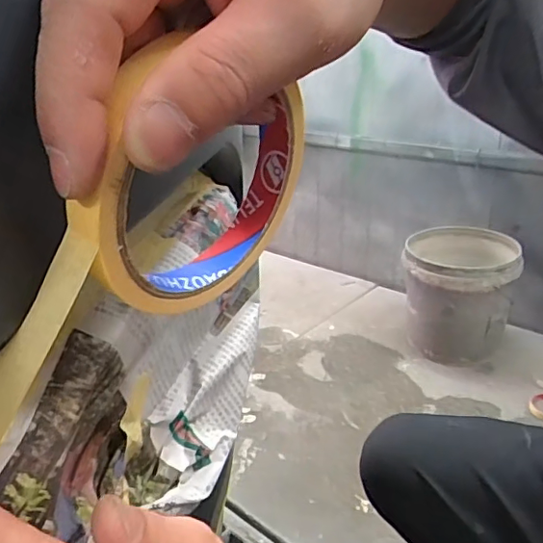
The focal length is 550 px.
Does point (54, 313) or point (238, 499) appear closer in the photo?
point (54, 313)

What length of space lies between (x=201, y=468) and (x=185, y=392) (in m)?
0.04

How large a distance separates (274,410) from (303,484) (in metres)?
0.21

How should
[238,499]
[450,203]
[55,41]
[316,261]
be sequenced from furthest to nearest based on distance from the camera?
[316,261] > [450,203] > [238,499] > [55,41]

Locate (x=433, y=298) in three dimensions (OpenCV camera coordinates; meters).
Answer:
(0.378, 0.064, 1.276)

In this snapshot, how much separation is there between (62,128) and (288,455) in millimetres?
1032

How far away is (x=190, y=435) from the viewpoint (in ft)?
1.03

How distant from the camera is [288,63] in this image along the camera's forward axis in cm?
14.7

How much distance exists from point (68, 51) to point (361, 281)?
172.7 cm

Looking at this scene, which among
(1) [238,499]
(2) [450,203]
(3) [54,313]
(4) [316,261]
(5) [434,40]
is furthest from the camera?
(4) [316,261]

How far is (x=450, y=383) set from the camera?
128.1cm

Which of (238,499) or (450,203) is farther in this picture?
(450,203)

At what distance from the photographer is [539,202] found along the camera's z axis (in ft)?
4.50

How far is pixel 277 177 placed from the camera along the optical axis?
0.22 metres

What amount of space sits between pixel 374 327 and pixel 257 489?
65.0cm

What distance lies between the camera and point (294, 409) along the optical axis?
1.20 metres

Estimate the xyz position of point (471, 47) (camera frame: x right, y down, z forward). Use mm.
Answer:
(128, -143, 351)

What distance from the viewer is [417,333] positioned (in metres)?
1.35

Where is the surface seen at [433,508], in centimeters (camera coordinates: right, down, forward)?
(17.4, 25.5, 58.8)

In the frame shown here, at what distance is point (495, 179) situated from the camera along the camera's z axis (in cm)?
138.4

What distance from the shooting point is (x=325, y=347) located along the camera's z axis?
57.12 inches

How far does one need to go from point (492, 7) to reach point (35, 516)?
0.35 metres

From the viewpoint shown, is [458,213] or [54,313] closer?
[54,313]
